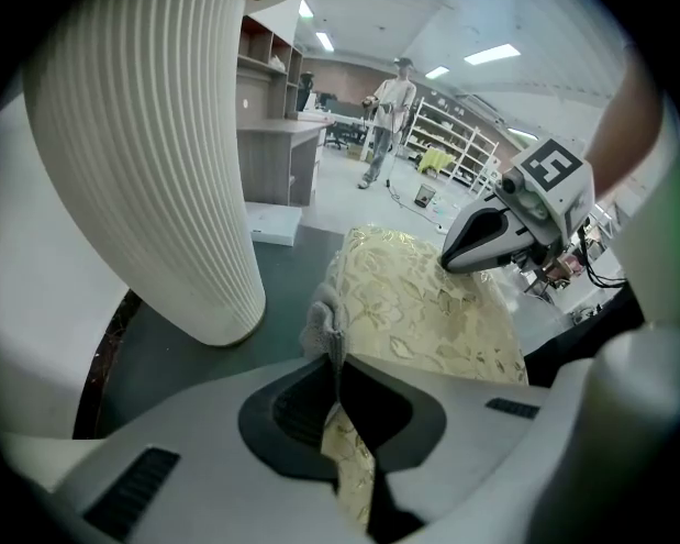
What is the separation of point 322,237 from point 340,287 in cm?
70.0

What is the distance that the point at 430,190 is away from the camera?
2.123 m

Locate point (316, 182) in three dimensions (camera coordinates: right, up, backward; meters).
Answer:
(-0.297, 1.163, -2.002)

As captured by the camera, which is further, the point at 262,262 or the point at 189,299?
the point at 262,262

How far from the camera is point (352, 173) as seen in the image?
2.517m

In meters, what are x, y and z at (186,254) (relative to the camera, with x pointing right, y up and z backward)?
(-0.212, 0.025, -0.179)

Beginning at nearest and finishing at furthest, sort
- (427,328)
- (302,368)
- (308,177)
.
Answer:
1. (302,368)
2. (427,328)
3. (308,177)

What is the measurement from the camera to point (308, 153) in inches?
46.27

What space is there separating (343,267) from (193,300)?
280 millimetres

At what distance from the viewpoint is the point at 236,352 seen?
16.86 inches

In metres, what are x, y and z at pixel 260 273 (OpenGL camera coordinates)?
(-0.315, -0.004, -0.623)

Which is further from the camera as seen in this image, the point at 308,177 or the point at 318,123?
the point at 308,177

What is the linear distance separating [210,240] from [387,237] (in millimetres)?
248

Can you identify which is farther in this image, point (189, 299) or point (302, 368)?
point (189, 299)

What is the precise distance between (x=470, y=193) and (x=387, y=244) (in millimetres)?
5774

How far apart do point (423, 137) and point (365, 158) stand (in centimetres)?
248.0

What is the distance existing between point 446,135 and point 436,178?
1.566 meters

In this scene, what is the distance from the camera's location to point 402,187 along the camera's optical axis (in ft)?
8.474

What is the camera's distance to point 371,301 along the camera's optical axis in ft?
0.445

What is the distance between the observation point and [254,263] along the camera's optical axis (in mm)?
401

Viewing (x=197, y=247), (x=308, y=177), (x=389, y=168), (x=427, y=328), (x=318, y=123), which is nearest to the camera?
(x=427, y=328)

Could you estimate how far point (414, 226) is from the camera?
70.79 inches

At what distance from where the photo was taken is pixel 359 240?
190 mm
